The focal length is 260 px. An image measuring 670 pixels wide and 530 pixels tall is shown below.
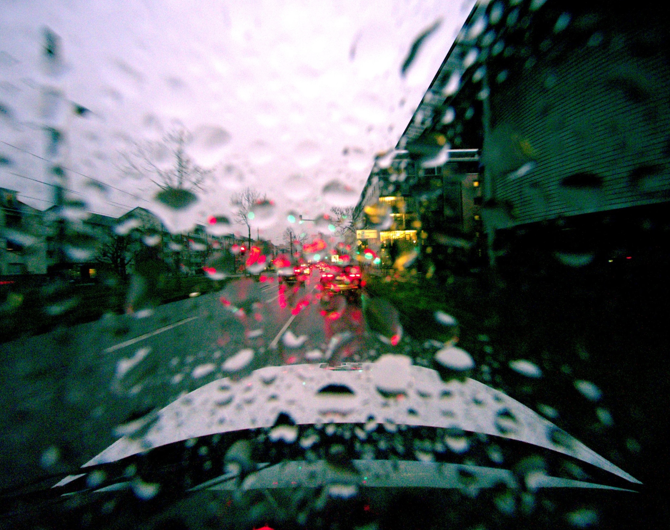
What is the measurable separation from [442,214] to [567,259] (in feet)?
124

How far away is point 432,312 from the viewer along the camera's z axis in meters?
6.55

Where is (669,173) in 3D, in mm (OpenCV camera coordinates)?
(15626, -4238, 12048)

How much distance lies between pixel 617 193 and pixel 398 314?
15.3m

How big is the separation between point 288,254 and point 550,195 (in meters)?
18.1

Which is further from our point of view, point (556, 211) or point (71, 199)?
point (556, 211)

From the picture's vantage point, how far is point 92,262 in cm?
5373

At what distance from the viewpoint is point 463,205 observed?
174 feet

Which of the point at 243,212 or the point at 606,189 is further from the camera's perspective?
the point at 243,212

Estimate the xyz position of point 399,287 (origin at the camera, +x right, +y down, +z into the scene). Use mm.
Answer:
(3123, 1092, 12687)

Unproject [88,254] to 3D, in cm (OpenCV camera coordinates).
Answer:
(-4933, -214, 5310)

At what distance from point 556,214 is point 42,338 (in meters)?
23.5

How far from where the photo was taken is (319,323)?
418 inches

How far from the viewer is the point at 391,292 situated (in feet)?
36.5

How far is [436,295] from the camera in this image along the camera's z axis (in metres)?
9.84

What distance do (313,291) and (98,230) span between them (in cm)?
6656

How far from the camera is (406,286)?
13.2 m

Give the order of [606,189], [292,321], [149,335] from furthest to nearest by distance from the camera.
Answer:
[606,189] > [292,321] > [149,335]

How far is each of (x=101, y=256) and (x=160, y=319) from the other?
6567 cm

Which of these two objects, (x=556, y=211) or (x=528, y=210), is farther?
(x=528, y=210)

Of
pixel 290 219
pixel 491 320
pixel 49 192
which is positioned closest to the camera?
pixel 491 320

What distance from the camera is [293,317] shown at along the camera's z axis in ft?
24.9

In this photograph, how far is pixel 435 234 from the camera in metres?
49.5
